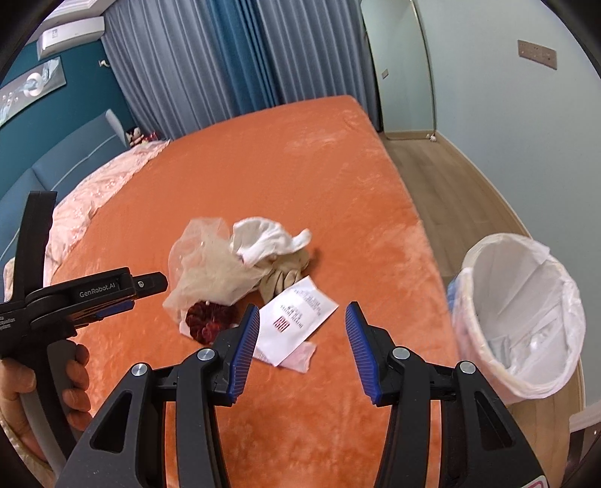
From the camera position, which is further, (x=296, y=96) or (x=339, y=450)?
(x=296, y=96)

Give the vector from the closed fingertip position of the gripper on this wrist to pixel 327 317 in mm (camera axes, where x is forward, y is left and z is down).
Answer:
(163, -32, 47)

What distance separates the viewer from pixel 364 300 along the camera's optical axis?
0.979 feet

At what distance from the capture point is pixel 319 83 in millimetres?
1545

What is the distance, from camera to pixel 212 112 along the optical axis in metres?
1.76

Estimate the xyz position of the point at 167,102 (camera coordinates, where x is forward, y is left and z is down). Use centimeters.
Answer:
(163.7, 130.1, -146.1)

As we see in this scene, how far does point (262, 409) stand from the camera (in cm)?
22.4

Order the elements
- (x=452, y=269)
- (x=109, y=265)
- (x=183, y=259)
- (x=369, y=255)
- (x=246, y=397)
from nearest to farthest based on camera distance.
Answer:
(x=246, y=397), (x=183, y=259), (x=369, y=255), (x=109, y=265), (x=452, y=269)

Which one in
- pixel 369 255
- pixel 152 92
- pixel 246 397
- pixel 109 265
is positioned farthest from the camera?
pixel 152 92

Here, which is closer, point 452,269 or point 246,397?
point 246,397

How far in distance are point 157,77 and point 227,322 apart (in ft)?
8.02

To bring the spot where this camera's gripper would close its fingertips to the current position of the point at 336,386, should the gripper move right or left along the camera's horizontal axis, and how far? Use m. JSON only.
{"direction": "right", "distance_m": 0.037}

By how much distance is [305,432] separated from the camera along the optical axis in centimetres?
19.7

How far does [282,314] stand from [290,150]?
0.58 meters

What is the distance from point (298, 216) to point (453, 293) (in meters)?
0.31

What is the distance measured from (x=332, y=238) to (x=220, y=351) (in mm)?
323

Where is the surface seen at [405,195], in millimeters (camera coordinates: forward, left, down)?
(456, -223, -124)

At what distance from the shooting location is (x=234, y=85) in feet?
5.04

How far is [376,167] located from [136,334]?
2.076 ft

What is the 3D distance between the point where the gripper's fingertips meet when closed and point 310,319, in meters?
0.16

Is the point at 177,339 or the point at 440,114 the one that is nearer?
the point at 177,339

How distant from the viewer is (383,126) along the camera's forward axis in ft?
5.70

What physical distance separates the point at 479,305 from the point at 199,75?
237.3 centimetres

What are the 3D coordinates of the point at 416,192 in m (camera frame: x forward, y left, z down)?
(1.193, -0.658, -0.343)

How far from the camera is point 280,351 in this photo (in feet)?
0.86

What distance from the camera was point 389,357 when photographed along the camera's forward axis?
3.07 inches

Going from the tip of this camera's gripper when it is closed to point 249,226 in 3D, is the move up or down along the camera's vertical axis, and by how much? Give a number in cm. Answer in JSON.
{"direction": "up", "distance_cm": 7.2}
